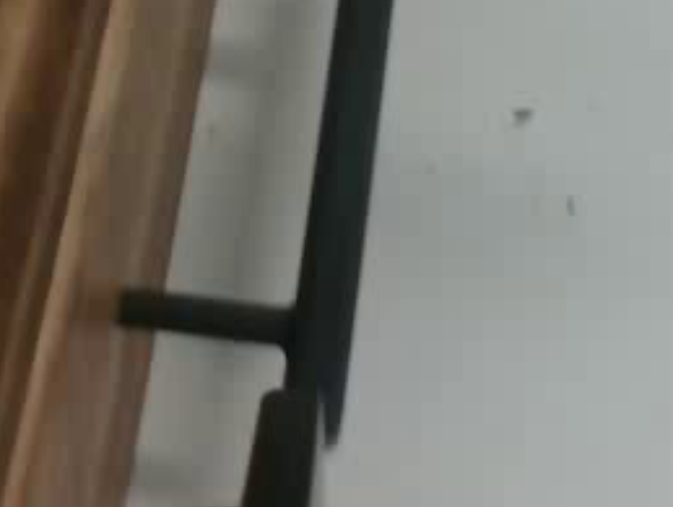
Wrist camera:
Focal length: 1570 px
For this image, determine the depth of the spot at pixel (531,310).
44.7 cm.
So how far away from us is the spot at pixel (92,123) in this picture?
32.7 cm.
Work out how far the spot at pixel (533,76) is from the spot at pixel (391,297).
8.5 cm.
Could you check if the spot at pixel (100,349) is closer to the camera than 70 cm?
Yes.
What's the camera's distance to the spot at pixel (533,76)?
47.7 cm.
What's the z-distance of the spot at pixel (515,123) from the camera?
47.0 cm.
